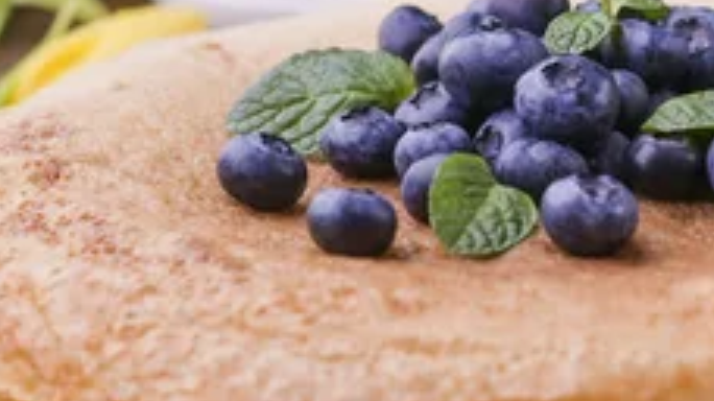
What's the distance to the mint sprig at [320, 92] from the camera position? 26.6 inches
